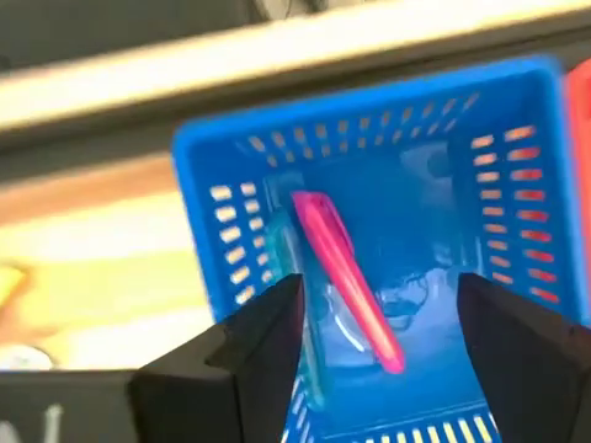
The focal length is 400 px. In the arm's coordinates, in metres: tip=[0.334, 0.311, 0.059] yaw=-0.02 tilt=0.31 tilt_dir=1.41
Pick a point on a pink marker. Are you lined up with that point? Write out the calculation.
Pink marker: at (347, 281)
Spot straight below the gripper: (365, 263)
Error right in the picture ≈ -0.008 m
Error up in the picture ≈ -0.006 m
Picture right, in the arm's axes = (cos(yaw), sin(yaw)) = (cos(-0.02), sin(-0.02)) = (1.000, -0.020)
Picture up, in the arm's axes = (-sin(yaw), cos(yaw)) = (0.020, 1.000)
Move = error right · picture right + error up · picture up = -0.008 · (1.000, -0.020) + (-0.006) · (0.020, 1.000) = (-0.008, -0.006) m
New position = tip + move = (0.334, 0.311) + (-0.008, -0.006) = (0.326, 0.305) m
Distance to move = √((-0.008)² + (-0.006)²) = 0.010 m
Lined up (within 0.02 m)? 0.010 < 0.02, so yes
